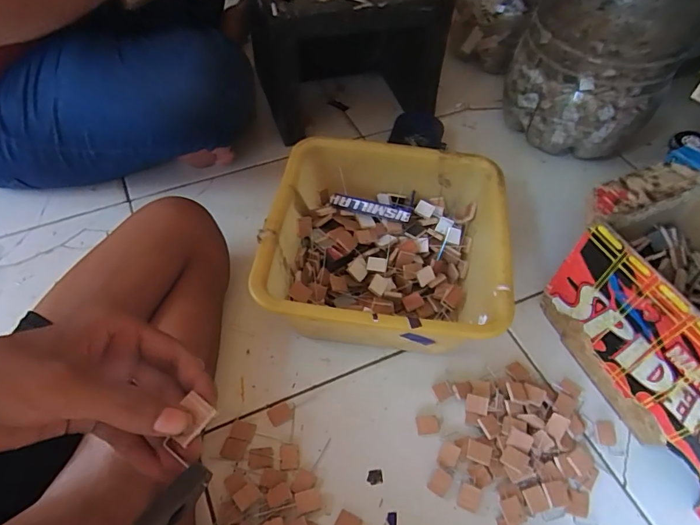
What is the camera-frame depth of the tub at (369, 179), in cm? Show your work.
Opposite edges: (249, 271), (513, 271)
Real span across the view ≈ 32.6 cm
Span in the image = 513 - 249 = 264 px
Focal length ≈ 440 px
Distance from the camera = focal length * real span / span in the image = 440 * 32.6 / 264 = 54.3 cm
